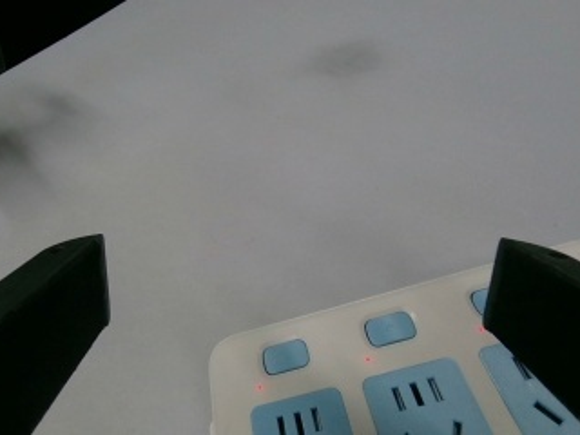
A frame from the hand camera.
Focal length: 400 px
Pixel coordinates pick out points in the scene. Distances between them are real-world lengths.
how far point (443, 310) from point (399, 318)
About 1.6 cm apart.
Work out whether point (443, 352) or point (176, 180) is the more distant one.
Point (176, 180), by depth.
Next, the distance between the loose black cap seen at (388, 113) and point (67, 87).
I'd need a view that shows the loose black cap, and this one doesn't.
